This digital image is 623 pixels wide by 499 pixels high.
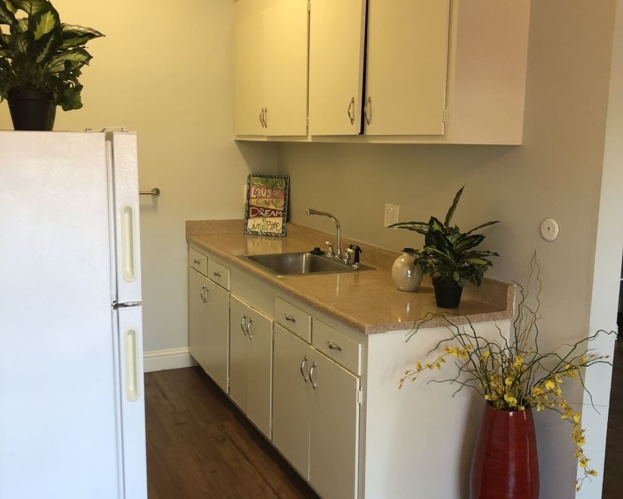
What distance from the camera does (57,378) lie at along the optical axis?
171cm

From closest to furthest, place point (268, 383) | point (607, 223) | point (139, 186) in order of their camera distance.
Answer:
point (607, 223) < point (268, 383) < point (139, 186)

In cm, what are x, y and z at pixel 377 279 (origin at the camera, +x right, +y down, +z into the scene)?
(29, 13, 278)

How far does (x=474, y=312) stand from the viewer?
7.32ft

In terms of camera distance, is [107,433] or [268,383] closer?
[107,433]

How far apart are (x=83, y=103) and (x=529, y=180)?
261cm

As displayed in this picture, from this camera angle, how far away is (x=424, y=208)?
277 centimetres

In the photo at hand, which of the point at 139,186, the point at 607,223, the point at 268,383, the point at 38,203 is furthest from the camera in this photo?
the point at 139,186

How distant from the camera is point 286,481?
279 centimetres

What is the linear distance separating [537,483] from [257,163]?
8.97 feet

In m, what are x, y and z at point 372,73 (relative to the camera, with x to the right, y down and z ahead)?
(0.24, -0.68, 2.45)

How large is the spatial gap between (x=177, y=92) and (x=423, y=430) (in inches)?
104

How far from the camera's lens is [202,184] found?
4043 mm

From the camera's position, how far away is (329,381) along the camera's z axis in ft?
7.50

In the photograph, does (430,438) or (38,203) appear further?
(430,438)

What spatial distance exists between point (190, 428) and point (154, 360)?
906mm

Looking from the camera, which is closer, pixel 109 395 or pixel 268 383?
pixel 109 395

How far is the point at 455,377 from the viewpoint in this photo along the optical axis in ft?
7.30

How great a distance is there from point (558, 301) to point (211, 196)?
252cm

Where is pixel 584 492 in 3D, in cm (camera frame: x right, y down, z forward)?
(90, 80, 208)

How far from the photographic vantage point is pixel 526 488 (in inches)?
80.4

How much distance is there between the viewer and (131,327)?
1.78 m

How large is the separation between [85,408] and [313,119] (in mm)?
1698
